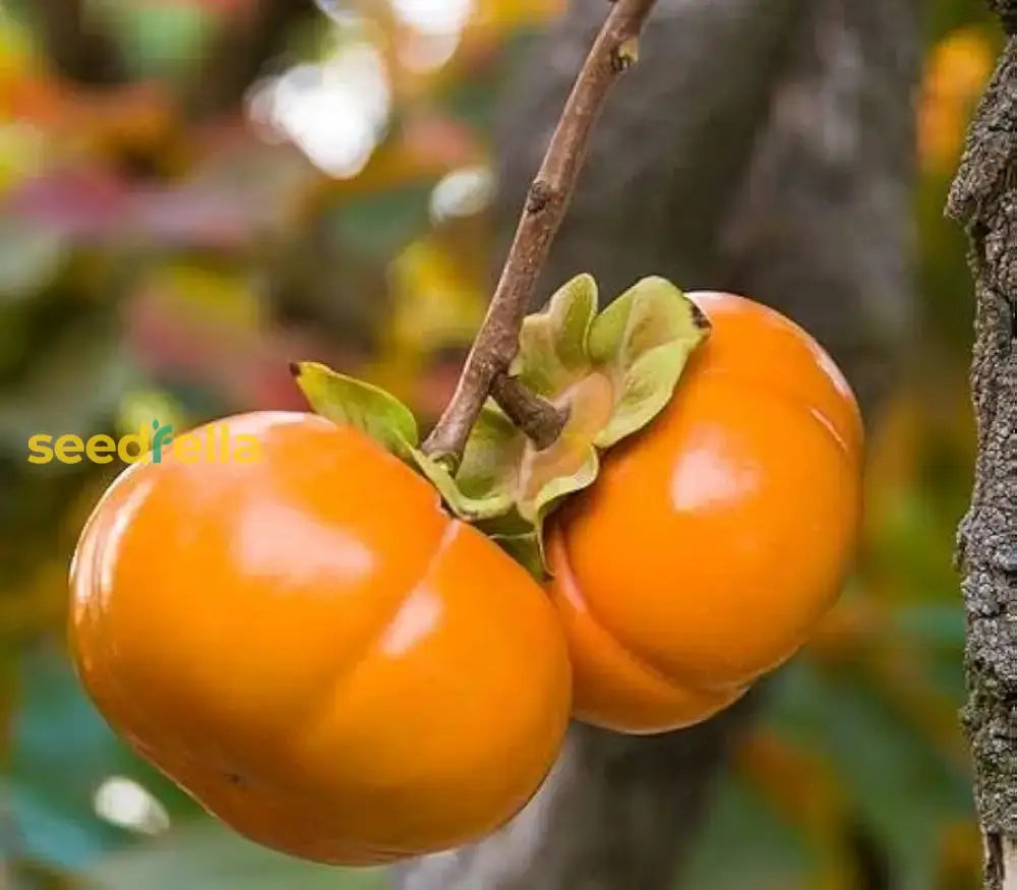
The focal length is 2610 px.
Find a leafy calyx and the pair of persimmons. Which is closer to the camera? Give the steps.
Leafy calyx: pixel (558, 372), depth ≈ 42.4 cm
Pair of persimmons: pixel (437, 624), depth ≈ 36.7 cm
Comparison: 36.7 < 42.4
Closer: pair of persimmons
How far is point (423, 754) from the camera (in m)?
0.364
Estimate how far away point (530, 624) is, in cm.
37.5
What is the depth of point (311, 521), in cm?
36.7
